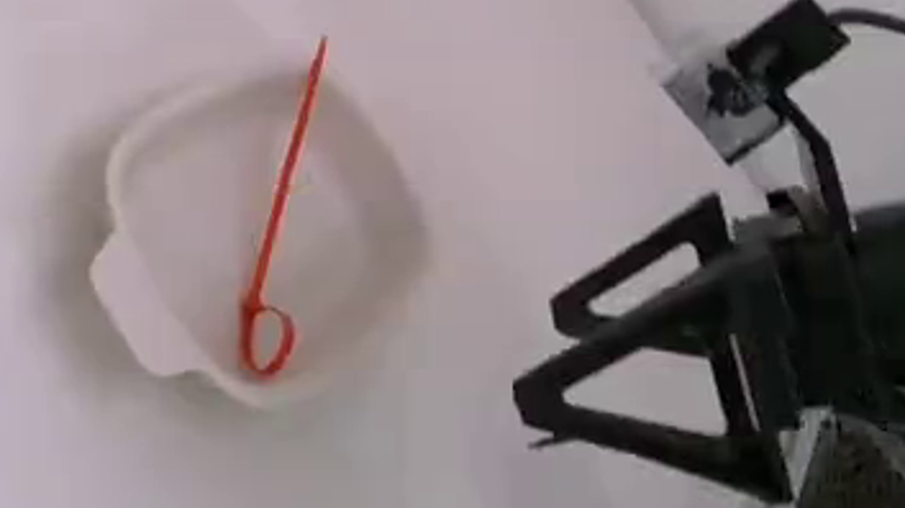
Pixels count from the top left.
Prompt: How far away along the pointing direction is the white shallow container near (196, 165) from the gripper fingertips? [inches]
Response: 14.7

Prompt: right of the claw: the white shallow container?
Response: No.

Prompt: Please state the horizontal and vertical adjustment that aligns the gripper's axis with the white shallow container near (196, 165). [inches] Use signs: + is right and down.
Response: (-2.7, 6.9)

